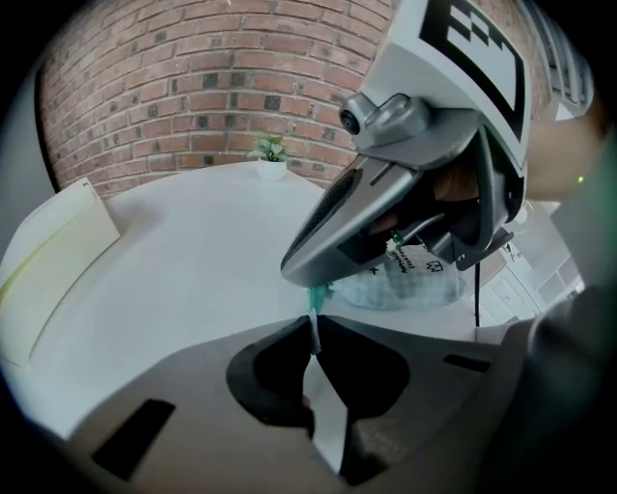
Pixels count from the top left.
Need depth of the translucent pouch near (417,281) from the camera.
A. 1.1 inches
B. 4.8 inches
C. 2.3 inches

B.

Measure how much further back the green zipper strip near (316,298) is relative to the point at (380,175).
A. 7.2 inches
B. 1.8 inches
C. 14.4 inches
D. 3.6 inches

B.

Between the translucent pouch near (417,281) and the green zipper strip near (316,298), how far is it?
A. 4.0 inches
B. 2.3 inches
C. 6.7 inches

A.

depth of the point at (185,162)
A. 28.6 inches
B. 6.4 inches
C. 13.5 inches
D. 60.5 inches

C.

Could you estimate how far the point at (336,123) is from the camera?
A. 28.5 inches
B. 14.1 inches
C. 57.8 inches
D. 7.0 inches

B.

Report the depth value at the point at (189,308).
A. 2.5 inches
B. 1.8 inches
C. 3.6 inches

C.

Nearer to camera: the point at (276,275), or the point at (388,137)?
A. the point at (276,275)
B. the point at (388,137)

B.

